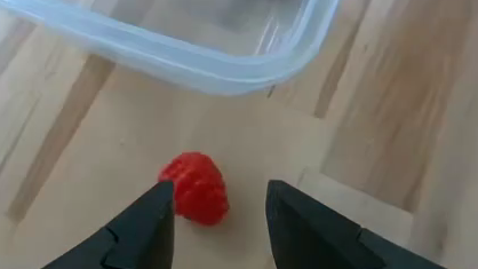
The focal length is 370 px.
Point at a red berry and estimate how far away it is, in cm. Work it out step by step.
Location: (196, 188)
Opposite edges: (178, 156), (215, 224)
Size in the image = √((215 − 178)² + (224 − 156)²) = 77 px
Actual size ≈ 2.8 cm
Depth = focal length × actual size / size in the image = 370 × 2.8 / 77 = 13.5 cm
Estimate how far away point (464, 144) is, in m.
0.15
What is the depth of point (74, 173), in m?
0.15
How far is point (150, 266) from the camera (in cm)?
7.0
